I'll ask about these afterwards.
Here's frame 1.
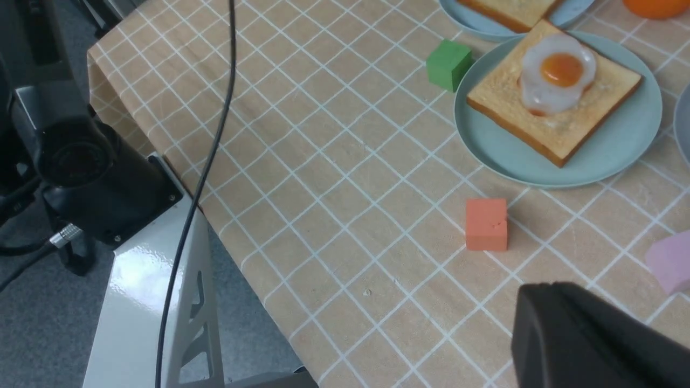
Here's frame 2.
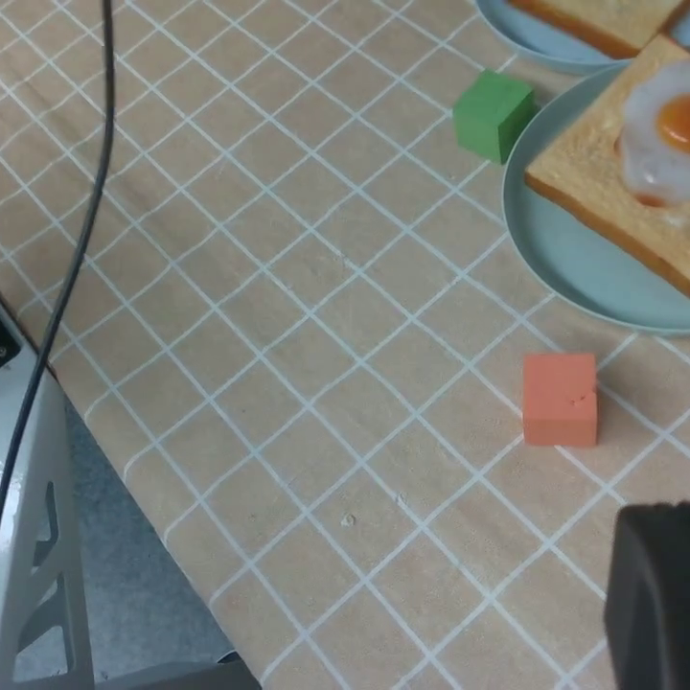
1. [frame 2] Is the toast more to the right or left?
right
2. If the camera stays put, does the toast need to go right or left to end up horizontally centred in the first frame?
left
